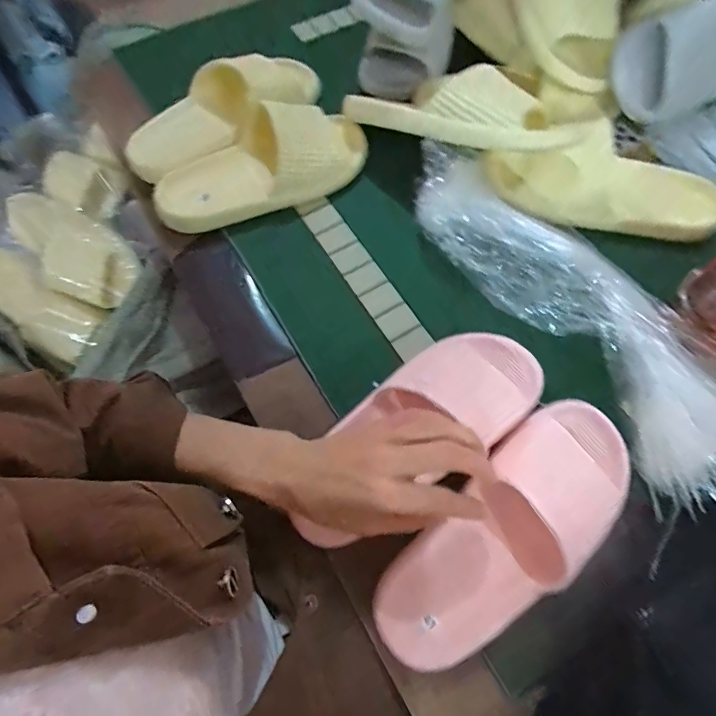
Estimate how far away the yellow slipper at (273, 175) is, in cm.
46.8
